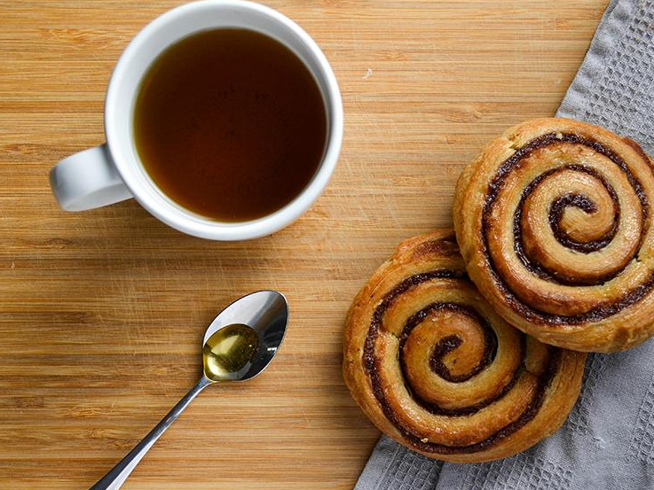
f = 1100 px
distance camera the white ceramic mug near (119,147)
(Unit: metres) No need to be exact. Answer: Estimated at 0.41 m.
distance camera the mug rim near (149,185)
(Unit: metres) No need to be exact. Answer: Estimated at 0.42 m.
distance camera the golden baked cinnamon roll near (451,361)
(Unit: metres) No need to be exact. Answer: Estimated at 0.45 m.
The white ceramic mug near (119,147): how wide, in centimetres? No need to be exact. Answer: Approximately 11 cm.
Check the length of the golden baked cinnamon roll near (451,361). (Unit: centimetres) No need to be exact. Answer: Approximately 10 cm.
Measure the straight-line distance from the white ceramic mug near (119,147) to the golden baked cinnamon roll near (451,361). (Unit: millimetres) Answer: It comes to 157 mm.
